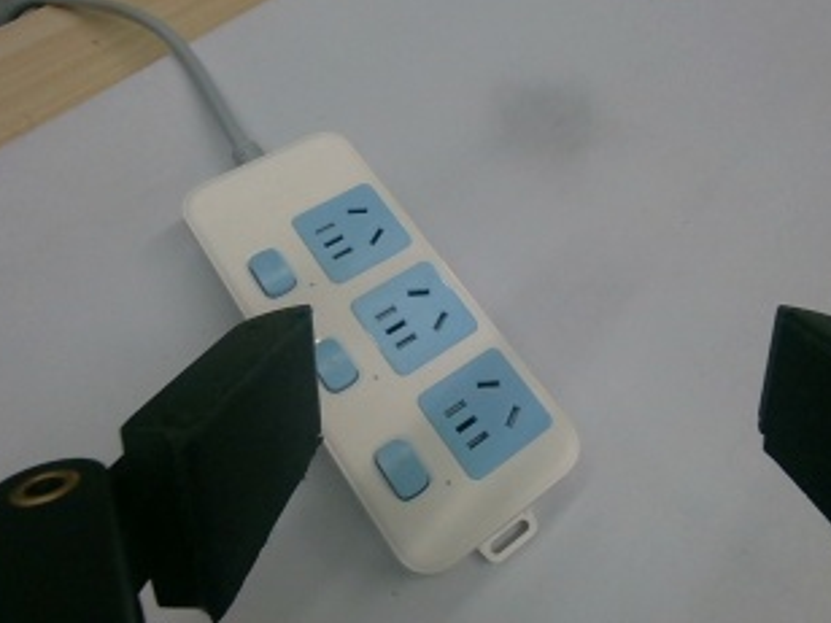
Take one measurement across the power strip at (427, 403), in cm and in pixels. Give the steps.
Actual size ≈ 17.4 cm
Endpoints: (268, 157), (520, 546)
Apparent size = √((520 - 268)² + (546 - 157)²) = 463 px
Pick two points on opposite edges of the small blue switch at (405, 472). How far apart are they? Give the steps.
Actual size ≈ 1.8 cm
Endpoints: (387, 443), (418, 494)
Apparent size = √((418 - 387)² + (494 - 443)²) = 60 px
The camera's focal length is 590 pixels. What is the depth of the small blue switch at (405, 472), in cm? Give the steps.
Depth = focal length · actual size / apparent size = 590 · 1.8 / 60 = 17.7 cm
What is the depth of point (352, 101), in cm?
28.5
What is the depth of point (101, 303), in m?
0.227
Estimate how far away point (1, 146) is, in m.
0.271
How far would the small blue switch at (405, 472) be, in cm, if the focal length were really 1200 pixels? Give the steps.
Depth = focal length · actual size / apparent size = 1200 · 1.8 / 60 = 36.0 cm
